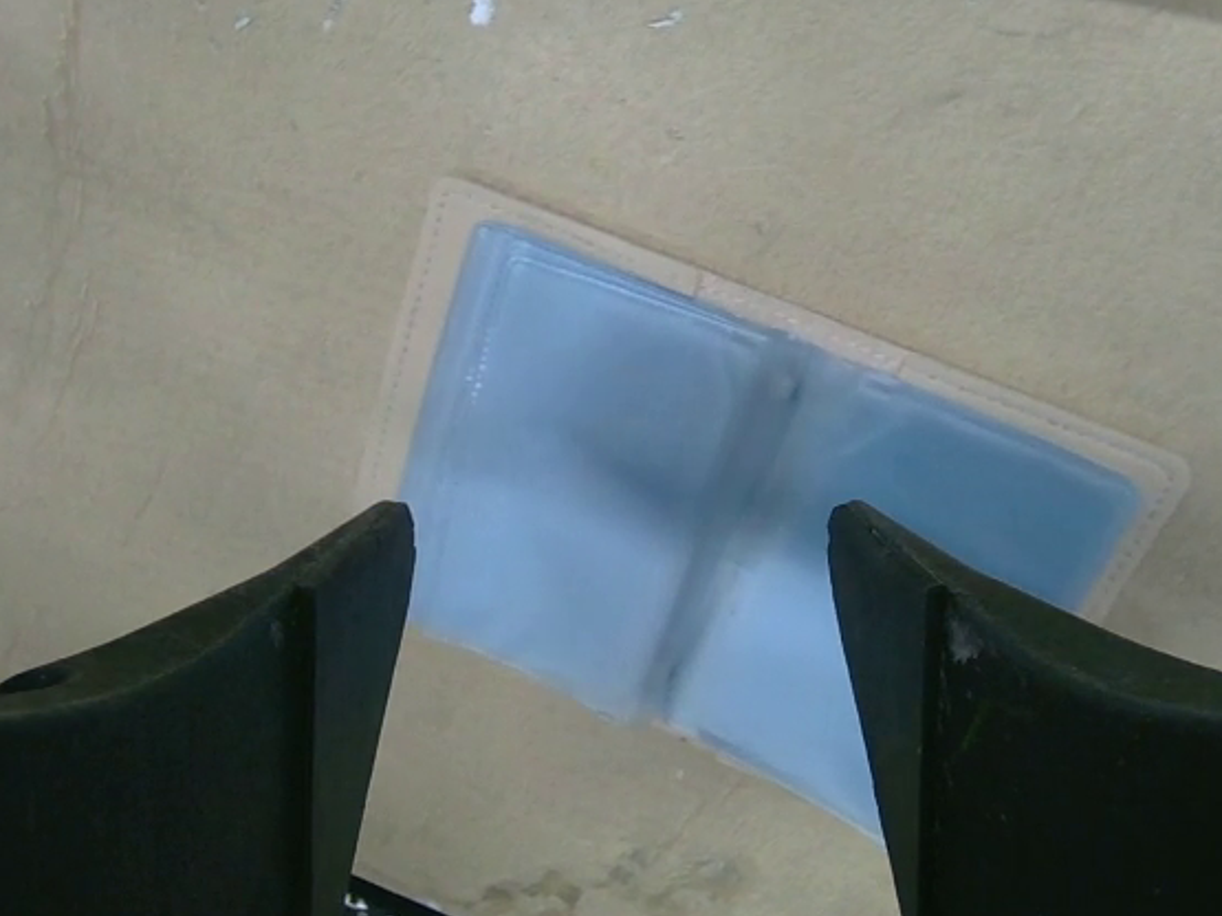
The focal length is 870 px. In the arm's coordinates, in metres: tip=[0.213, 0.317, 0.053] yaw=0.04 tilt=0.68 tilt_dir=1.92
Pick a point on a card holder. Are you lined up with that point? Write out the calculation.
Card holder: at (624, 439)
Going straight down, the gripper lands at: (664, 459)
Gap right in the picture ≈ -0.009 m
Gap up in the picture ≈ 0.004 m
Picture right, in the arm's axes = (cos(yaw), sin(yaw)) = (cos(0.04), sin(0.04)) = (0.999, 0.040)
Picture up, in the arm's axes = (-sin(yaw), cos(yaw)) = (-0.040, 0.999)
Move = gap right × picture right + gap up × picture up = -0.009 × (0.999, 0.040) + 0.004 × (-0.040, 0.999) = (-0.009, 0.004) m
Goal = tip + move = (0.213, 0.317) + (-0.009, 0.004) = (0.204, 0.321) m
Distance to move = √((-0.009)² + 0.004²) = 0.010 m
Lined up (within 0.02 m)? 0.010 < 0.02, so yes
